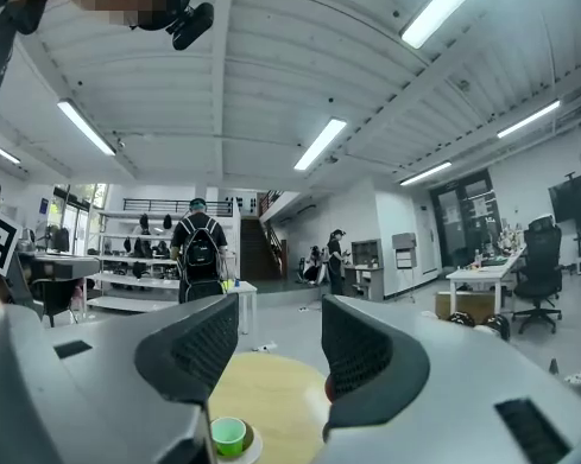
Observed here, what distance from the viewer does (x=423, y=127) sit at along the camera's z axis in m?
2.20

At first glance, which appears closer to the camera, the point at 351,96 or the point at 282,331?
the point at 351,96

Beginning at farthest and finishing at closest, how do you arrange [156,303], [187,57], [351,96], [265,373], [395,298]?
[395,298] → [156,303] → [351,96] → [187,57] → [265,373]

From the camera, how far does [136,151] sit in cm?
226.7

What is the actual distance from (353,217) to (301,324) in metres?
2.77

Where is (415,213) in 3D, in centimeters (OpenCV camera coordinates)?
(320.0, -41.5, 411.2)

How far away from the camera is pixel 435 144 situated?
8.638 ft

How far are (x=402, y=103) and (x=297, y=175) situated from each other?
8.396 ft

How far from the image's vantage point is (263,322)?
2.75 meters

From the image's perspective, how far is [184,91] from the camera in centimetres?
139.9

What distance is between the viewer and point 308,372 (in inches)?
22.99

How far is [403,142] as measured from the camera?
8.780 ft

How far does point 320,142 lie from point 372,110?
0.87m

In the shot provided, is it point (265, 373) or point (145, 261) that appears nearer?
point (265, 373)

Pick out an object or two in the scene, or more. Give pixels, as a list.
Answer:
- cup [227, 433]

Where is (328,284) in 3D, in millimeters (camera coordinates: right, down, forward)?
(921, 1274, 4305)

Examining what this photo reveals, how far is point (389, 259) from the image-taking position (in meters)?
3.60

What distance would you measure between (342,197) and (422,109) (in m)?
2.90
